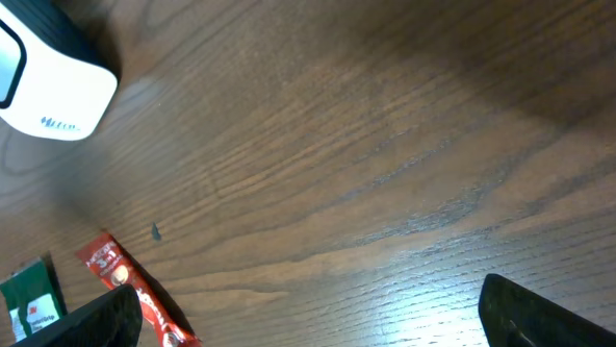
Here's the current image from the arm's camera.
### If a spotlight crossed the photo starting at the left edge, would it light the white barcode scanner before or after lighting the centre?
Before.

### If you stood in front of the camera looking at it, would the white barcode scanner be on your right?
Yes.

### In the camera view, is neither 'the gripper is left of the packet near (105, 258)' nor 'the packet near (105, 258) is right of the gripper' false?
No.

